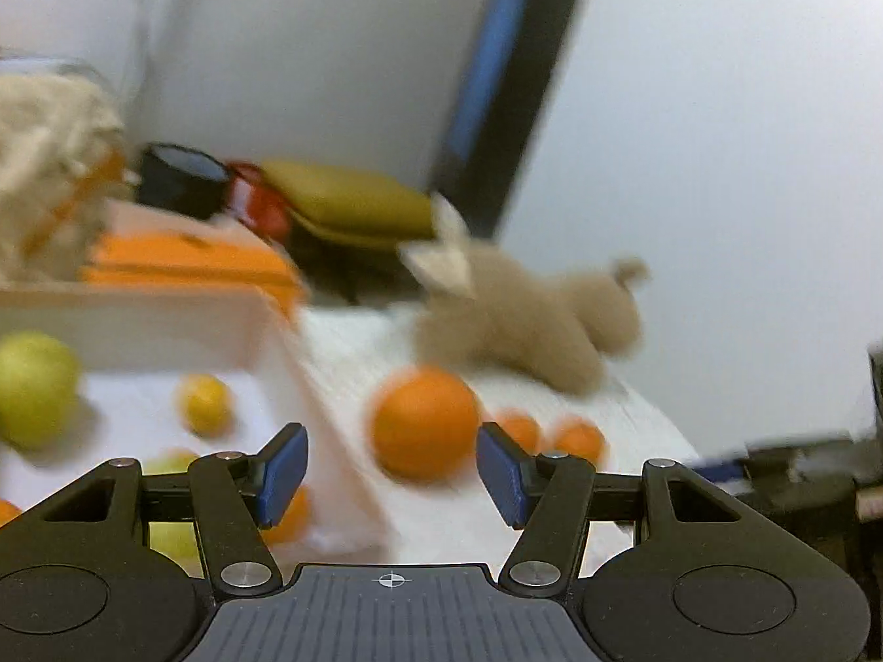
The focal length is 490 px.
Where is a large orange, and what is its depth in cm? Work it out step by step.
Location: (426, 412)
Edge pixels: (414, 480), (435, 369)
Size in pixels = sqrt((435 - 414)**2 + (480 - 369)**2) = 113 px
True size ~ 7.0 cm
Depth = focal length * true size / size in pixels = 490 * 7.0 / 113 = 30.4 cm
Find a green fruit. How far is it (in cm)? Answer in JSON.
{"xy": [29, 373], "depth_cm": 19.6}
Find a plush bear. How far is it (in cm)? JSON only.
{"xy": [553, 329], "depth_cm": 43.0}
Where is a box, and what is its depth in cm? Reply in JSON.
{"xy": [135, 341], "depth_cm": 28.2}
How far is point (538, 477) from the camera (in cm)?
10.1
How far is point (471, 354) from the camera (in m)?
0.424
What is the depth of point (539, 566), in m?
0.063
